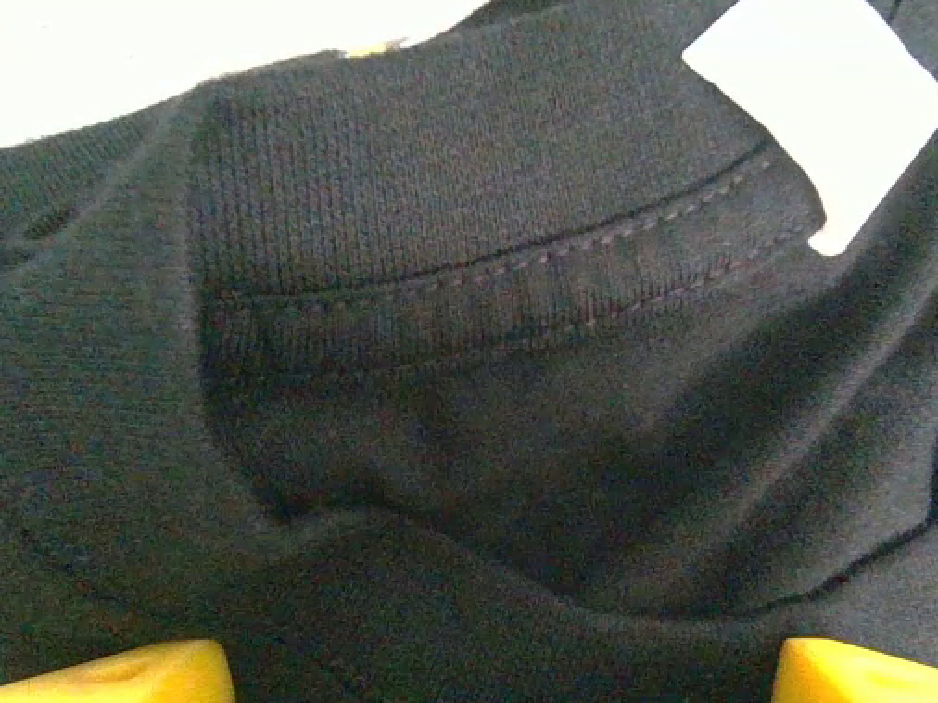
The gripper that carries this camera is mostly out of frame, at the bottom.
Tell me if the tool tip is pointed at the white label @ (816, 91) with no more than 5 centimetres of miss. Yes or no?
no
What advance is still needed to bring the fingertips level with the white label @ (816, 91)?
around 1.9 centimetres
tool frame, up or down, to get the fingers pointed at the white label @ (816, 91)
up
